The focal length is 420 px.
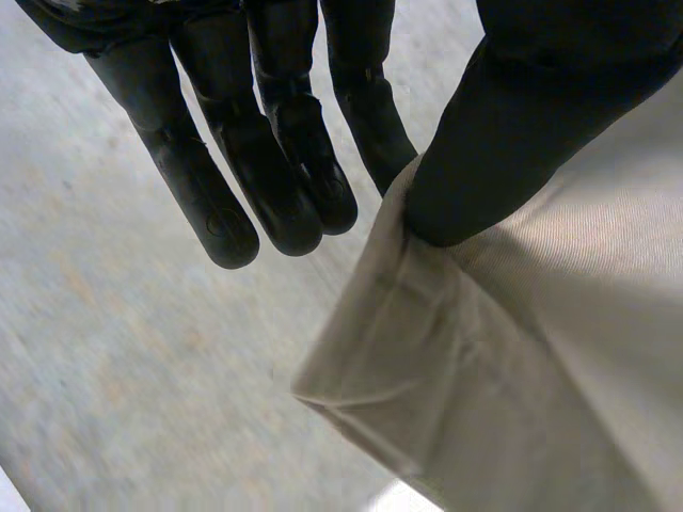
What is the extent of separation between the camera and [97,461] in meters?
0.635

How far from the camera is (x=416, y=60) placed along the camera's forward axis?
88.1 cm

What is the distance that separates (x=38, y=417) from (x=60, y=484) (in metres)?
0.105

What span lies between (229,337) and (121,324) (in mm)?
174

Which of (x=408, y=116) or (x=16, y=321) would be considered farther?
(x=408, y=116)

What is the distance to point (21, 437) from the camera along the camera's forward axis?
61.9 cm

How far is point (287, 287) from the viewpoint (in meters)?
0.744

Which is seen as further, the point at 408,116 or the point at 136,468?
the point at 408,116

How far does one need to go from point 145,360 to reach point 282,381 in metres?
0.224

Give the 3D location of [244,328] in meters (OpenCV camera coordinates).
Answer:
(-0.167, 0.117, 0.716)

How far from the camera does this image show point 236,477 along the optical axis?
671 millimetres

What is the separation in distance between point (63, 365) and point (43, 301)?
0.106 m

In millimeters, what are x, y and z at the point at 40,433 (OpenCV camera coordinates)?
(-456, 263, 626)

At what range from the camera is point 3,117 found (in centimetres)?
68.6

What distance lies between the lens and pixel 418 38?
0.891 metres

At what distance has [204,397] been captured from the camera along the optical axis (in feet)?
2.242
